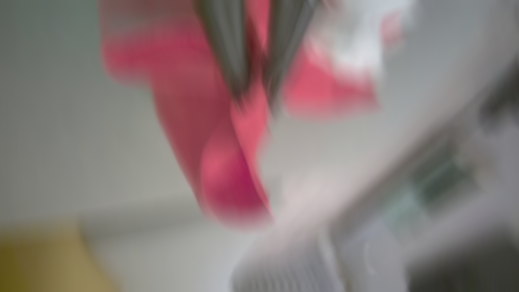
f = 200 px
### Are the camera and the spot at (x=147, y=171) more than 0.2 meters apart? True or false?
True.

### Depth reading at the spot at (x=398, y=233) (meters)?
2.07

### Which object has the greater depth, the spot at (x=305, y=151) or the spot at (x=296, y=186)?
spot at (x=296, y=186)

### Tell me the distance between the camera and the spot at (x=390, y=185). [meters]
2.48

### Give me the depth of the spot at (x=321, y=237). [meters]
3.17

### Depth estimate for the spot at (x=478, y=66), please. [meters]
1.26

